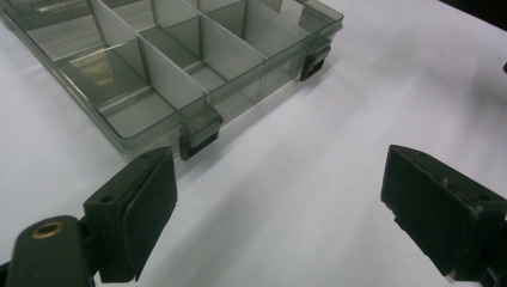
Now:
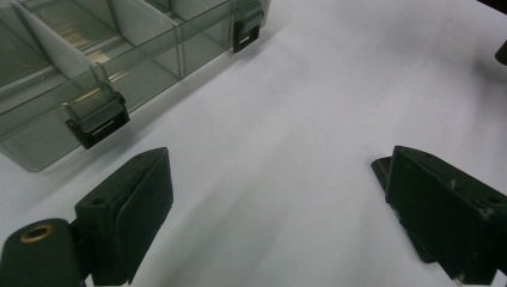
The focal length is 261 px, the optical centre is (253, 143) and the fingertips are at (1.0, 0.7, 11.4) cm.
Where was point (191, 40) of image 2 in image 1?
[273, 71]
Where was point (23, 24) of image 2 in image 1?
[140, 53]
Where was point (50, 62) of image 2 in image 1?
[149, 83]
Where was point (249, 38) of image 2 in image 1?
[312, 69]
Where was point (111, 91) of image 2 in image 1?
[216, 114]
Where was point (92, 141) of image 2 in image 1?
[190, 154]
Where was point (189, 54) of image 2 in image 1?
[267, 83]
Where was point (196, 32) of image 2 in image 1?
[278, 65]
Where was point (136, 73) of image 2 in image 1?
[230, 99]
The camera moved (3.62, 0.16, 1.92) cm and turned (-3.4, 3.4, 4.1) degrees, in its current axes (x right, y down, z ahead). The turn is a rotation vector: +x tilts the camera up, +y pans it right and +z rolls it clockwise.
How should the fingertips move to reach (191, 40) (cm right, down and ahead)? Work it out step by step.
Same point in image 1: (273, 71)
Lens distortion: small
Without the rotation = (273, 71) rotated by (3.4, -3.4, -4.1) degrees = (252, 54)
Shift in x = 252 - 191 = 61 px
Pixels from centre = 252 - 253 = -1 px
Depth = (focal length * move right - pixels from centre * move ahead) / shift = (261 * 3.62 - (-1) * 1.92) / 61 = (944.82 - (-1.92)) / 61 = 946.74 / 61 = 15.5 cm
Right of the camera = (x - centre x) * depth / focal length = (191 - 253) * 15.5 / 261 = -3.7 cm
Down from the camera = (y - centre y) * depth / focal length = (40 - 143) * 15.5 / 261 = -6.1 cm
From the fingertips = (right, down, depth) - fingertips = (-3.7, -6.1, 15.5) - (1.0, 0.7, 11.4) = (-4.7, -6.8, 4.1) cm
If I closed now, would that point be between the fingertips? no
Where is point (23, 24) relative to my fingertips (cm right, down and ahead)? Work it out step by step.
Same point in image 1: (140, 53)
Lens distortion: small
Without the rotation = (140, 53) rotated by (3.4, -3.4, -4.1) degrees = (111, 42)
Shift in x = 111 - 23 = 88 px
Pixels from centre = 111 - 253 = -142 px
Depth = (focal length * move right - pixels from centre * move ahead) / shift = (261 * 3.62 - (-142) * 1.92) / 88 = (944.82 - (-272.64)) / 88 = 1217.46 / 88 = 13.8 cm
Right of the camera ~ -12.3 cm
Down from the camera ~ -6.4 cm
From the fingertips = (right, down, depth) - fingertips = (-12.3, -6.4, 13.8) - (1.0, 0.7, 11.4) = (-13.3, -7.1, 2.4) cm
If I closed now, would that point be between the fingertips? no
